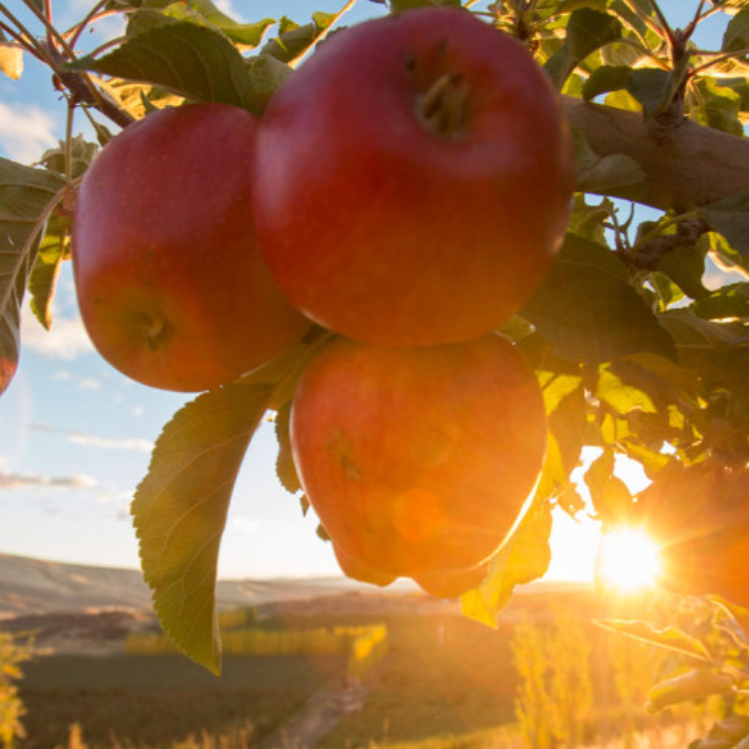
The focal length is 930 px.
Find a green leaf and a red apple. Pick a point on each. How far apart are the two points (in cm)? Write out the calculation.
Green leaf: at (192, 511), depth ≈ 27.7 cm
Red apple: at (412, 179), depth ≈ 19.6 cm
Gap across the image ≈ 9.4 cm
Depth gap = 27.7 − 19.6 = 8.1 cm
Total distance = √(gap across the image² + depth gap²) = √(9.4² + 8.1²) = 12.4 cm
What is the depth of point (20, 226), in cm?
30.1
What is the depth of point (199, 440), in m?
0.27
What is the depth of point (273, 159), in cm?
20.7
